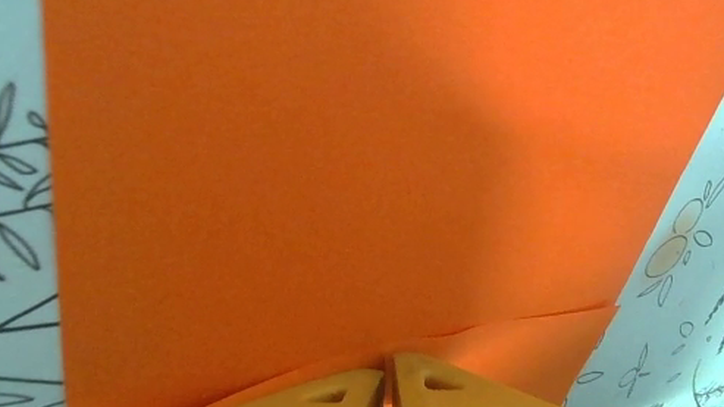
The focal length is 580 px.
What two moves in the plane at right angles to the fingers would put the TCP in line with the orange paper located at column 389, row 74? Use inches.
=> right by 0 and up by 2
